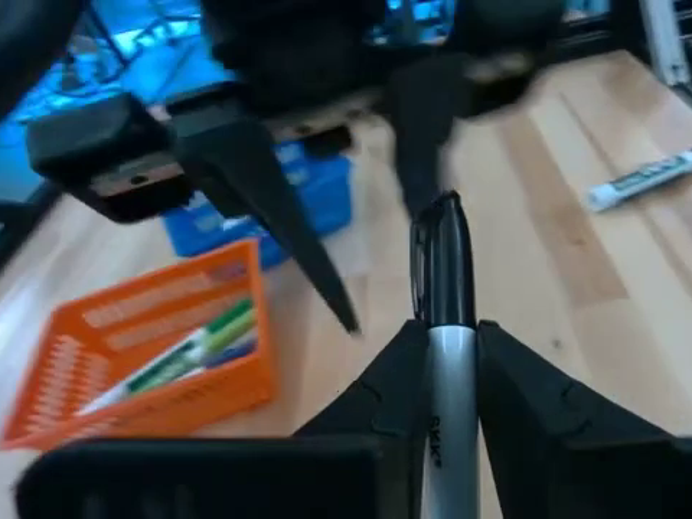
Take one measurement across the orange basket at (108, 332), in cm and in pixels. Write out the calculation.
Physical size ≈ 15.6 cm
Opposite edges: (13, 407), (268, 319)
Size in the image = √((268 - 13)² + (407 - 319)²) = 270 px
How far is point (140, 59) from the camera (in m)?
4.093
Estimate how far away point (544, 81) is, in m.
0.538
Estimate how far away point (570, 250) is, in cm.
34.2
